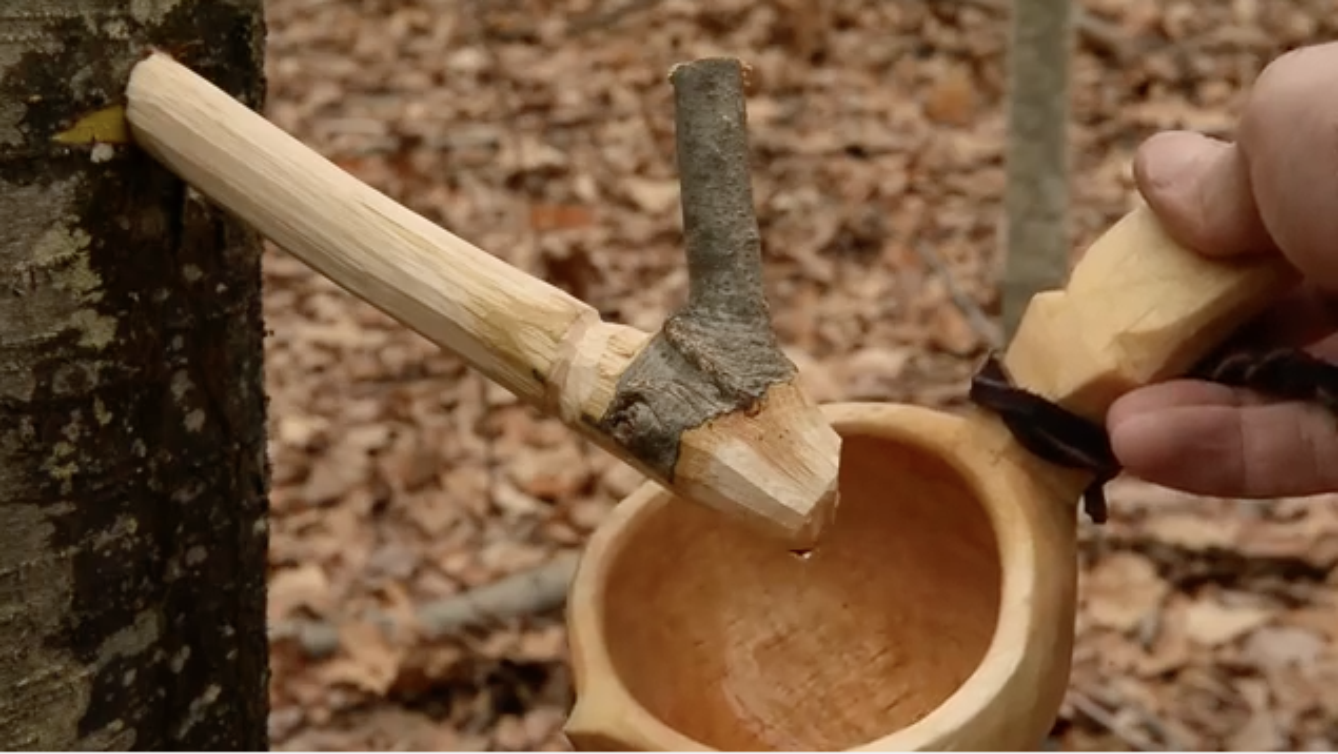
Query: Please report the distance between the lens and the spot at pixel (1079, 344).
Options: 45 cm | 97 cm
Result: 45 cm
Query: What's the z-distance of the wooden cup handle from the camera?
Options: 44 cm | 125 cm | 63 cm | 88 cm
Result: 44 cm
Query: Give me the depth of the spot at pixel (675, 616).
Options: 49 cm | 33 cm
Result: 49 cm
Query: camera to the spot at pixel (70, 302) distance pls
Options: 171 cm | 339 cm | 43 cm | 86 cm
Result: 43 cm
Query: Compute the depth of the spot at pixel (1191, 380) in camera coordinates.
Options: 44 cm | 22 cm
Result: 44 cm
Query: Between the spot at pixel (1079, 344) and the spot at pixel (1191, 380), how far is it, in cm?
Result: 2 cm
